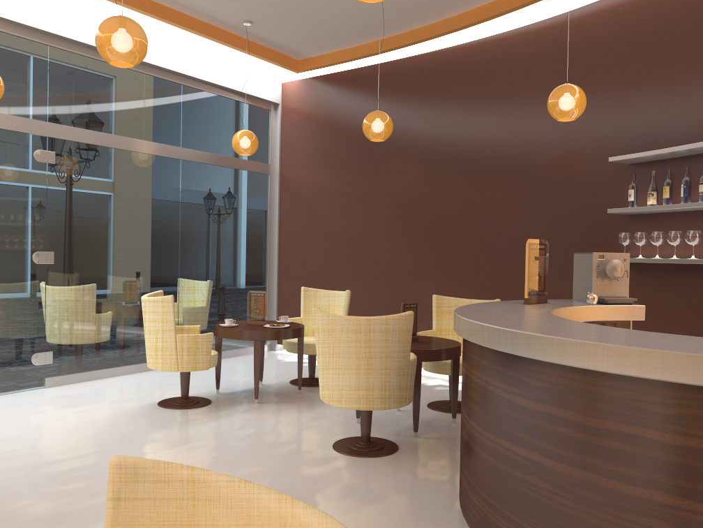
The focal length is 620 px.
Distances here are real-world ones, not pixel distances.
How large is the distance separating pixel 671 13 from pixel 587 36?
33.3 inches

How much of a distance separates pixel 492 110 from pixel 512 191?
926 mm

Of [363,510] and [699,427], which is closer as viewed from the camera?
[699,427]

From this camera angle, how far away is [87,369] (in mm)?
6538

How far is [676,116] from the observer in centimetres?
507

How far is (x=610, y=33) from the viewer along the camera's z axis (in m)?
5.64

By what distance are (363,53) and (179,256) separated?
3366mm

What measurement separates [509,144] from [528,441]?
15.1 ft

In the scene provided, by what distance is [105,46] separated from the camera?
3.59m

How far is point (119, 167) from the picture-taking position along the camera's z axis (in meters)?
6.79

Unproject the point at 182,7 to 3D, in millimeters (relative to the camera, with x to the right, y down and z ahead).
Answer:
(-1811, -2744, 6624)

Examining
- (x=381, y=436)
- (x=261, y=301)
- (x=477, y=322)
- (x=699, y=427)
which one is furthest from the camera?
(x=261, y=301)

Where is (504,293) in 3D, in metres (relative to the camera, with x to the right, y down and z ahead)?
(1.63, 0.32, 6.59)

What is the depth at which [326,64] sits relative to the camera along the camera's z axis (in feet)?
26.5

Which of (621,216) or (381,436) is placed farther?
(621,216)

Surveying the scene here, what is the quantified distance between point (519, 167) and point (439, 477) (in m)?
3.67

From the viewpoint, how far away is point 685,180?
15.8 ft

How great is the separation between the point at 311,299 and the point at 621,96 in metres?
3.76

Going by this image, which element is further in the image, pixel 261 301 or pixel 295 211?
pixel 295 211

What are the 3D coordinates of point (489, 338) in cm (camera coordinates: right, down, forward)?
(59, 32, 267)

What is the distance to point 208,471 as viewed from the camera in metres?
1.12

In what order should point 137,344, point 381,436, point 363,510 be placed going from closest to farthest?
point 363,510 → point 381,436 → point 137,344

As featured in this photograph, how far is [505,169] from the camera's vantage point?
6583 millimetres
